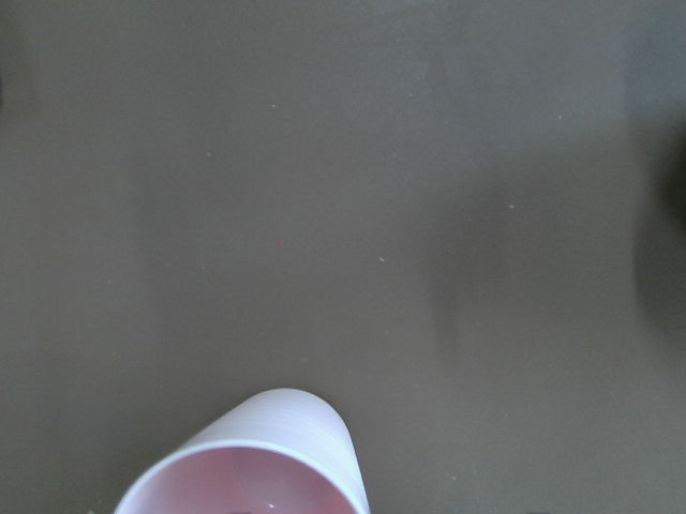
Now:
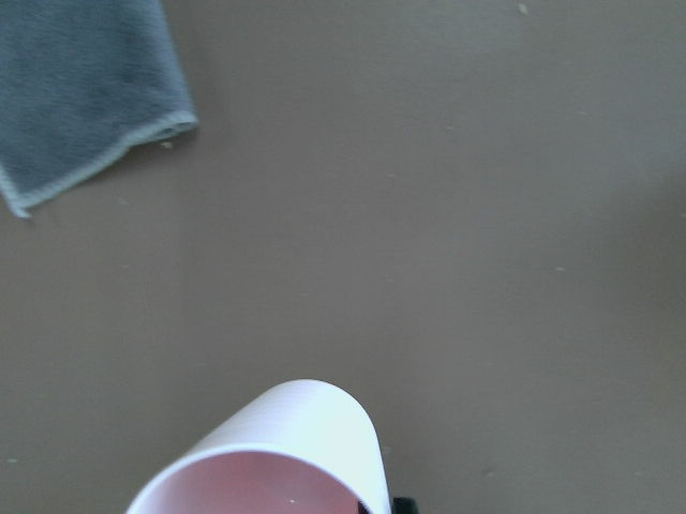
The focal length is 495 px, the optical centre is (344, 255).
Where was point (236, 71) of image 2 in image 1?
[44, 38]
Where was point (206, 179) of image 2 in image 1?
[9, 156]
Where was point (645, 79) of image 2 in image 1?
[474, 64]
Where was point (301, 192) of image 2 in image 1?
[113, 172]
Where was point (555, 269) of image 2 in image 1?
[379, 262]
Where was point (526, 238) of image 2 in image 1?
[350, 228]
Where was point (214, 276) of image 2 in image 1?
[17, 263]
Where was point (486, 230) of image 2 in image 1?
[308, 219]
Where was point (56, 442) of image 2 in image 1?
out of view
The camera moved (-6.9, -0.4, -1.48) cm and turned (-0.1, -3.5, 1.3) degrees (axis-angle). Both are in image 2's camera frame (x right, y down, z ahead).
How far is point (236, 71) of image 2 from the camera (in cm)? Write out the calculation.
In image 1: (44, 38)
Lens distortion: small
With the camera's turn undone = (44, 38) rotated by (0.1, 3.5, -1.3) degrees = (79, 51)
Disparity in x = 79 - 236 = -157 px
Pixels from centre = 79 - 344 = -265 px
Depth = (focal length * move right - pixels from centre * move ahead) / disparity = (495 * (-6.9) - (-265) * (-1.48)) / (-157) = (-3415.5 - 392.2) / (-157) = -3807.7 / (-157) = 24.3 cm
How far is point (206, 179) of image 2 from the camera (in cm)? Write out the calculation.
In image 1: (9, 156)
Lens distortion: small
With the camera's turn undone = (9, 156) rotated by (0.1, 3.5, -1.3) degrees = (49, 166)
Disparity in x = 49 - 206 = -157 px
Pixels from centre = 49 - 344 = -295 px
Depth = (focal length * move right - pixels from centre * move ahead) / disparity = (495 * (-6.9) - (-295) * (-1.48)) / (-157) = (-3415.5 - 436.6) / (-157) = -3852.1 / (-157) = 24.5 cm
